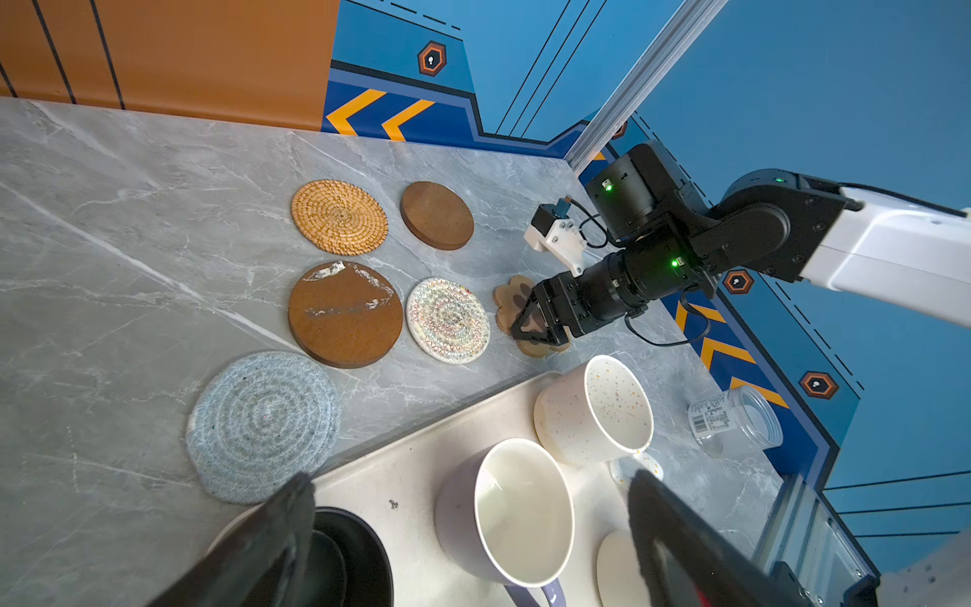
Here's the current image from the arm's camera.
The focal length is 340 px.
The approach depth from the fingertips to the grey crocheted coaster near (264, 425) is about 13.7 cm.
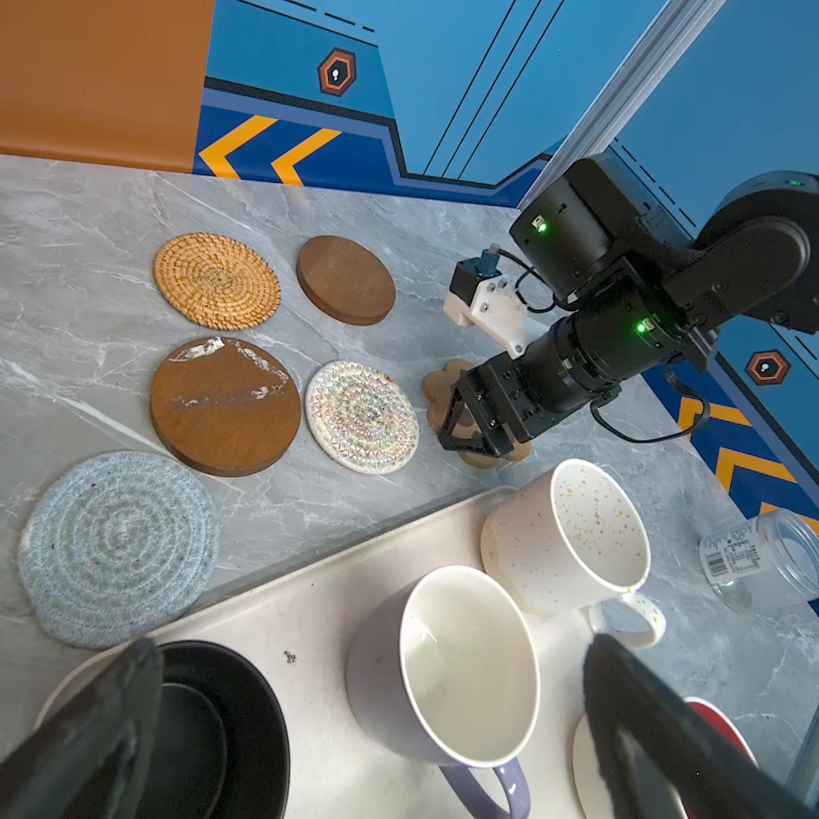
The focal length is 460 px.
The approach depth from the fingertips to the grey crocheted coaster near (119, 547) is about 14.6 cm.
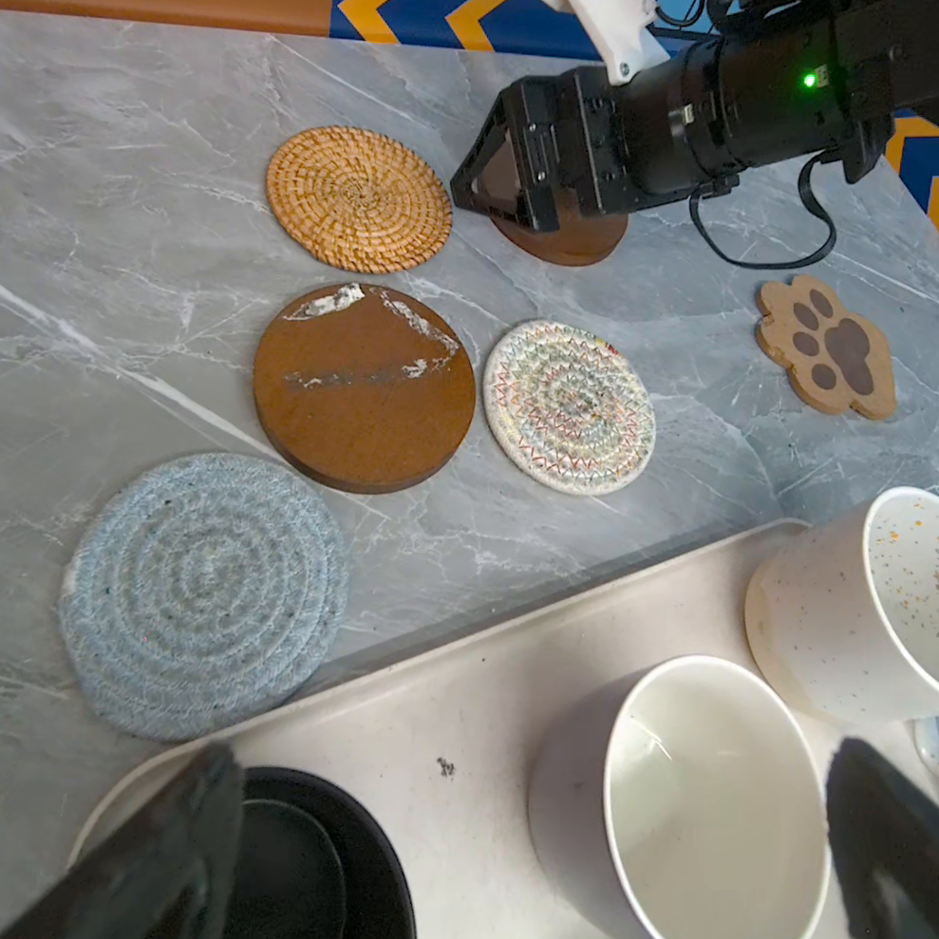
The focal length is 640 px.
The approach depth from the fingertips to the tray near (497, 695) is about 14.0 cm.
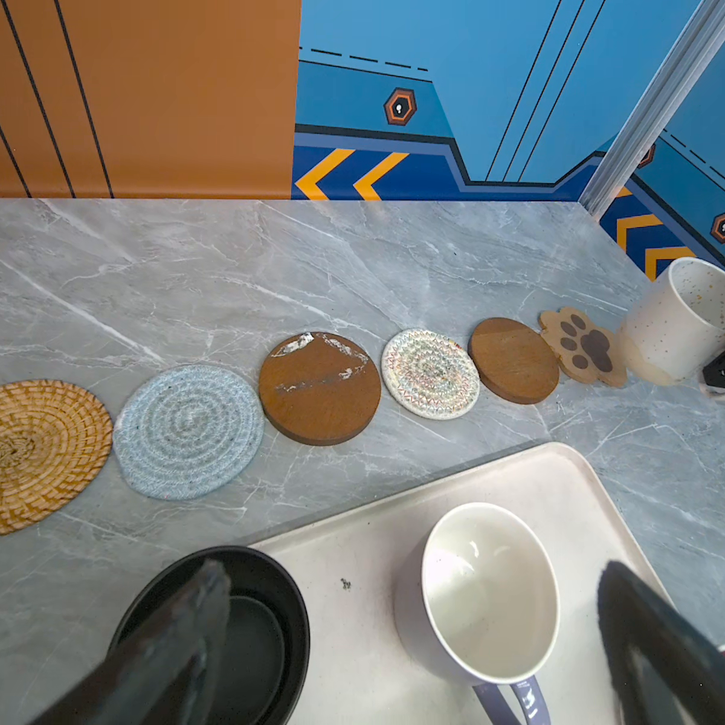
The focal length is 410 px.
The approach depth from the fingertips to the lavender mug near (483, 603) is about 13.1 cm.
